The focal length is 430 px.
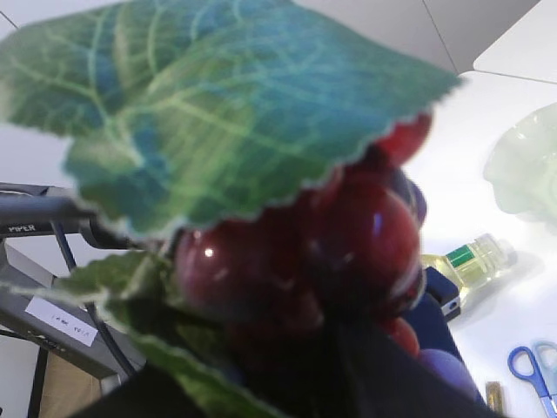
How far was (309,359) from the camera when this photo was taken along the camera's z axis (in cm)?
8.4

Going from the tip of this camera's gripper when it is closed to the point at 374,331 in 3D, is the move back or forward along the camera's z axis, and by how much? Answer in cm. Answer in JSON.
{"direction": "back", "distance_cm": 3.6}

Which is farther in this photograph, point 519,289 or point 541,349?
point 519,289

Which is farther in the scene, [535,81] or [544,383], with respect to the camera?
[535,81]

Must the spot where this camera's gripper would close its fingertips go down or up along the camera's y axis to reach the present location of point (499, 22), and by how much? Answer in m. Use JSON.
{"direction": "up", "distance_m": 0.548}

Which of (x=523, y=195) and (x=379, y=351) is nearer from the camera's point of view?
(x=379, y=351)

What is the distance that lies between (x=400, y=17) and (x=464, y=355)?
3.200ft

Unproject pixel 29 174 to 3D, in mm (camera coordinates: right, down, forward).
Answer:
(-596, -43, 1021)

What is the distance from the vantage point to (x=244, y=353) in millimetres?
83

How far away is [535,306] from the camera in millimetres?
483

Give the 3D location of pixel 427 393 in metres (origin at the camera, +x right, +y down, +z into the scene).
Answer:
(0.022, 0.030, 0.065)

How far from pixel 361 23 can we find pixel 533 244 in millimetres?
813

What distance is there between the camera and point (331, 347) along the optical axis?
84 mm

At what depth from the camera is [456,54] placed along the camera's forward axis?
51.57 inches

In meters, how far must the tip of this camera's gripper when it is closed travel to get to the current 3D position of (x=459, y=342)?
0.47

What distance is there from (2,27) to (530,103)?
3.370 feet

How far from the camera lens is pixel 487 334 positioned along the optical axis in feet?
1.62

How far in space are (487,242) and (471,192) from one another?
0.14 metres

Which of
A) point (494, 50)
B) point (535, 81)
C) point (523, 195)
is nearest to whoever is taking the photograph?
point (523, 195)

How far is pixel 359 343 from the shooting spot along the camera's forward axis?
0.08 meters

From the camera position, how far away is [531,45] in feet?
2.65

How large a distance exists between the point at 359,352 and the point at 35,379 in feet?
9.54

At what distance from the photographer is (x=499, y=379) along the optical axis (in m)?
0.46

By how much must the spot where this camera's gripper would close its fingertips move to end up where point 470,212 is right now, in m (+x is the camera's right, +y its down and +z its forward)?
(0.278, 0.002, 0.505)

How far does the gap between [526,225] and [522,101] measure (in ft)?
0.87

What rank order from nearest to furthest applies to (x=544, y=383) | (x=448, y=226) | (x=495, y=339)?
1. (x=544, y=383)
2. (x=495, y=339)
3. (x=448, y=226)

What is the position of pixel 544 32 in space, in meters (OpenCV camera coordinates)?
(0.498, -0.302, 0.811)
